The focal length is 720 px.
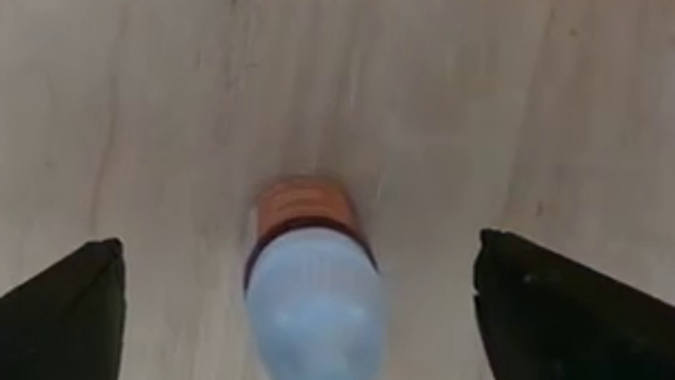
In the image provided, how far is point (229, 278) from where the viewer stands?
12.6 cm

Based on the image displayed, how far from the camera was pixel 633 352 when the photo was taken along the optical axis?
7.6 centimetres

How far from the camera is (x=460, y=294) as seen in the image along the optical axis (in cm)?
13.1

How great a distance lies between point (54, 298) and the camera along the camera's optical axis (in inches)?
3.12

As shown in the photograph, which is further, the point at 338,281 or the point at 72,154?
the point at 72,154

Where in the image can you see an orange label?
[305, 203]

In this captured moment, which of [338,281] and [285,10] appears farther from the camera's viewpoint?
[285,10]

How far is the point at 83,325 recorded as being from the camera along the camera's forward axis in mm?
81

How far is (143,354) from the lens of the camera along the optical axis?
12.9cm

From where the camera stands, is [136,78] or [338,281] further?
[136,78]

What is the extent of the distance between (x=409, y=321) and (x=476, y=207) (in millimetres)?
23

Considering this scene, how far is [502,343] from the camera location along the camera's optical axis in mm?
103

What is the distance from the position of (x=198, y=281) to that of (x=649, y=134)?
0.259 feet

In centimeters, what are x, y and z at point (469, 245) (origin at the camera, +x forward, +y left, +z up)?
(12.8, -2.2, -0.9)

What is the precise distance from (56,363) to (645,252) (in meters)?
0.10

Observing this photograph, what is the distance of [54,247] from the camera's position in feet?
0.40

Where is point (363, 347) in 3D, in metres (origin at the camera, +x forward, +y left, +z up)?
(0.088, -0.003, -0.018)
